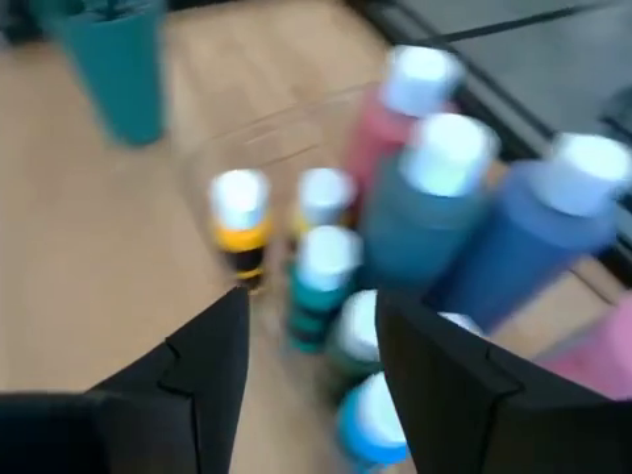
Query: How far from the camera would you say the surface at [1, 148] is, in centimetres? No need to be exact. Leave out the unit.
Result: 35
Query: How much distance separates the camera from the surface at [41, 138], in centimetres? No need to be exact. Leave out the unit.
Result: 36
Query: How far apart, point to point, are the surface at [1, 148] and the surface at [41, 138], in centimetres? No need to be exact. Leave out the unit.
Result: 3
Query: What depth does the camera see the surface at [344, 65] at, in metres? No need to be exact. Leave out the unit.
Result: 0.48
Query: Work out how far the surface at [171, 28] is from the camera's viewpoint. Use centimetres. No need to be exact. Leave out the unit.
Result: 48
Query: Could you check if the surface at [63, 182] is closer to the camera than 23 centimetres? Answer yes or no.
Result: No
